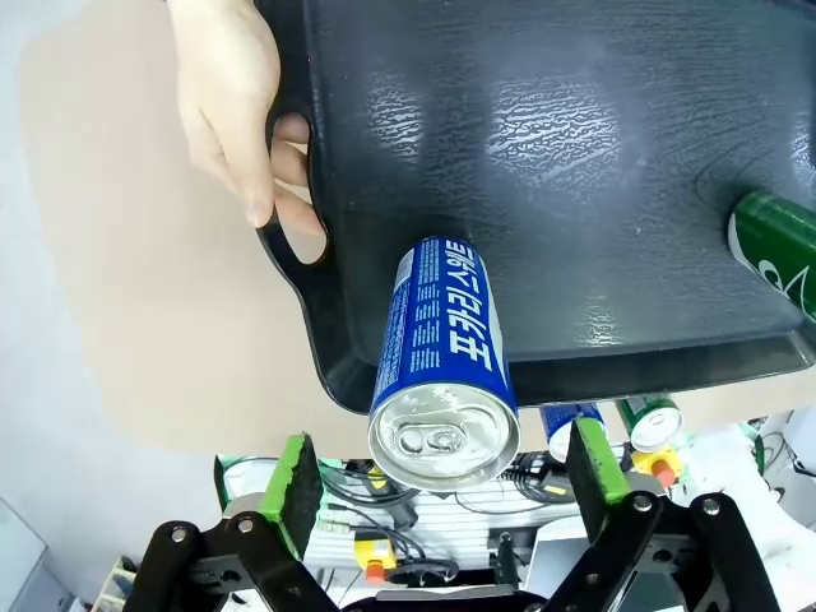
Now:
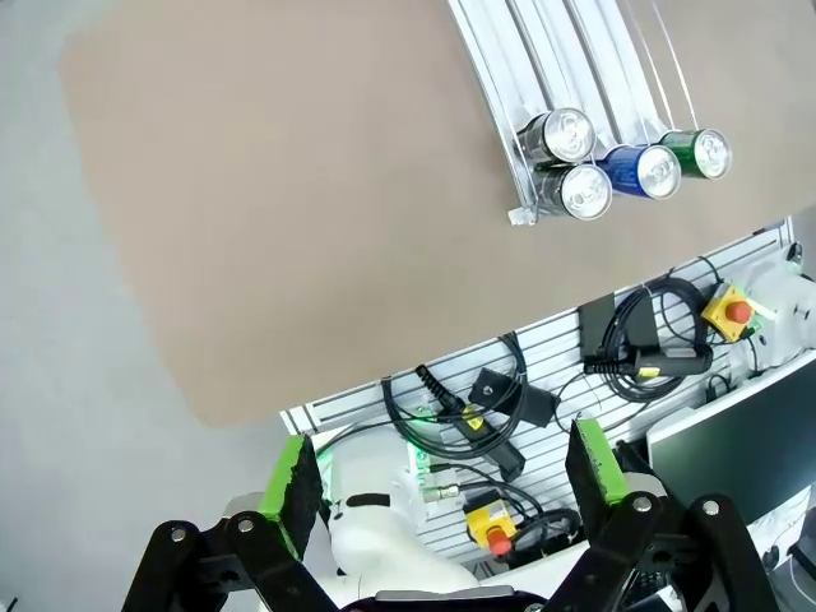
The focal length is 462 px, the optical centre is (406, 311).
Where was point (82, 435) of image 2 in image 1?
[55, 323]
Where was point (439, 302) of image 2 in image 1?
[346, 421]
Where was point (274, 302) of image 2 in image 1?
[197, 377]
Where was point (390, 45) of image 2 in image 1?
hidden
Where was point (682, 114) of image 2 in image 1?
hidden
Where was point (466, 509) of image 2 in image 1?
[354, 539]
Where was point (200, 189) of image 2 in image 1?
[137, 261]
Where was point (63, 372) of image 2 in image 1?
[46, 264]
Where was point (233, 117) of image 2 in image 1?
[171, 200]
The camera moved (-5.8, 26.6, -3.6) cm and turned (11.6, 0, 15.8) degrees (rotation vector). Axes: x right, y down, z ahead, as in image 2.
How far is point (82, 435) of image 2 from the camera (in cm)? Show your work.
Match in image 1: (55, 323)
Lens distortion: too large to triangulate
Depth by eye ≈ 158.4 cm
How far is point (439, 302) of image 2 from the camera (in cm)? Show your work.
Match in image 1: (346, 421)
Lens distortion: small
Corrected for the turn = (346, 421) rotated by (-11.6, 0, -15.8) degrees = (390, 539)
Disparity in y = 539 − 302 = 237 px
Pixels from centre = 539 − 311 = 228 px
Depth = (focal length × move down − pixels from centre × move ahead) ÷ disparity = (462 × 26.6 − 228 × (-3.6)) ÷ 237 = (12289.2 − (-820.8)) ÷ 237 = 13110 ÷ 237 = 55.3 cm
